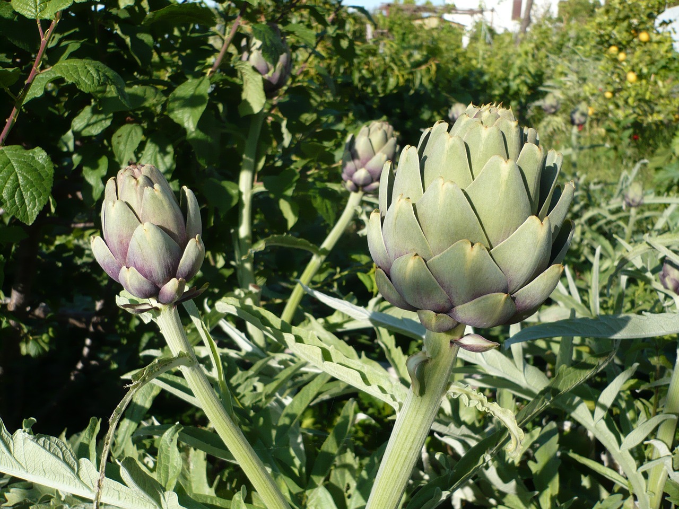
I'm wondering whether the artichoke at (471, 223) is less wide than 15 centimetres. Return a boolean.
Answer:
True
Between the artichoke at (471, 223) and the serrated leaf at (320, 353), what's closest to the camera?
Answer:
artichoke
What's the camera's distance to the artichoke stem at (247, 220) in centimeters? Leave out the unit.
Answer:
85
